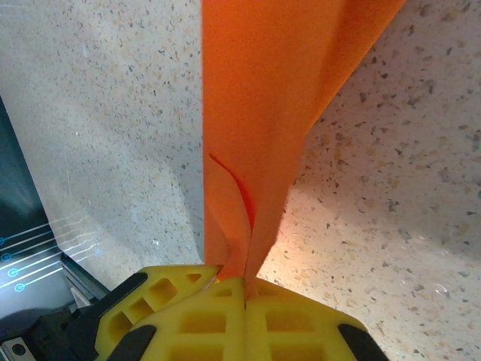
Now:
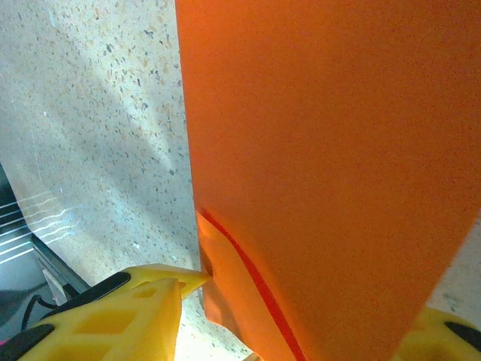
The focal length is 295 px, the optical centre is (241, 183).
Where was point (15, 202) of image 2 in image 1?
[47, 223]
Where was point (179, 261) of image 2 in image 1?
[194, 249]
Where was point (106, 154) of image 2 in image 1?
[129, 160]
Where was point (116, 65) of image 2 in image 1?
[137, 81]
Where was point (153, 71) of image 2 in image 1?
[166, 82]
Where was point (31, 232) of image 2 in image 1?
[61, 252]
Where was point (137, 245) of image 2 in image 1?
[157, 242]
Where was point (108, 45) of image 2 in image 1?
[130, 66]
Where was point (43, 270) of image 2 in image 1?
[72, 288]
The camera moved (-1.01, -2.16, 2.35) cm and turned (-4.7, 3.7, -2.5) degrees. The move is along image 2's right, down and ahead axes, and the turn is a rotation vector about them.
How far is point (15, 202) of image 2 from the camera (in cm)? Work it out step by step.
In image 1: (47, 223)
Lens distortion: small
With the camera's turn undone = (47, 223) rotated by (4.7, -3.7, 2.5) degrees = (19, 191)
Parallax in y = 191 - 202 = -11 px
Pixels from centre = 191 - 183 = 8 px
Depth = (focal length * move down - pixels from centre * move ahead) / parallax = (295 * (-2.16) - 8 * 2.35) / (-11) = (-637.2 - 18.8) / (-11) = -656 / (-11) = 59.6 cm
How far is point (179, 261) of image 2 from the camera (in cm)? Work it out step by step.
In image 1: (194, 249)
Lens distortion: small
With the camera's turn undone = (194, 249) rotated by (4.7, -3.7, 2.5) degrees = (173, 222)
Parallax in y = 222 - 261 = -39 px
Pixels from centre = 222 - 183 = 39 px
Depth = (focal length * move down - pixels from centre * move ahead) / parallax = (295 * (-2.16) - 39 * 2.35) / (-39) = (-637.2 - 91.65) / (-39) = -728.85 / (-39) = 18.7 cm
